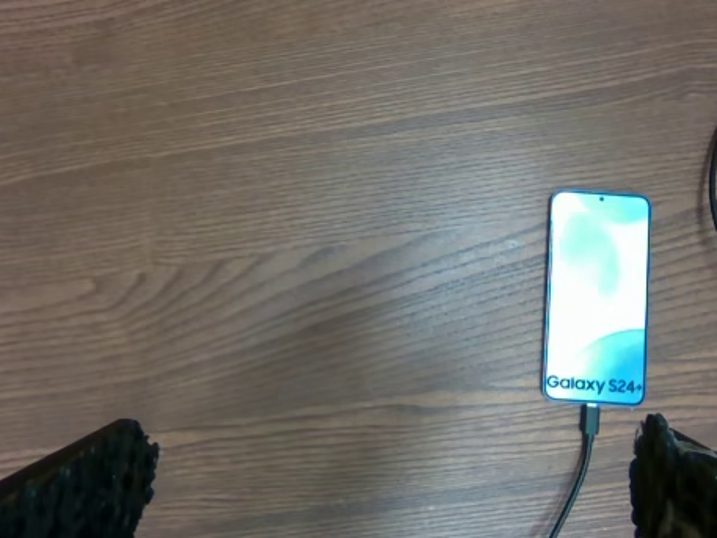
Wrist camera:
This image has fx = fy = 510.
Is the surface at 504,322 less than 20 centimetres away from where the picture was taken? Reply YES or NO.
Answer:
NO
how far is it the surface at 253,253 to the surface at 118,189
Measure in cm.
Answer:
12.0
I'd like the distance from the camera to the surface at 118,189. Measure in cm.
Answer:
41.6
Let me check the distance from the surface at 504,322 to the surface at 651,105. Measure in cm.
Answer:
20.9
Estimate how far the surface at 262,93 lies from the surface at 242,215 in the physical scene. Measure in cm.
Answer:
10.0
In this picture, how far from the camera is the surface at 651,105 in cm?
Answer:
38.6
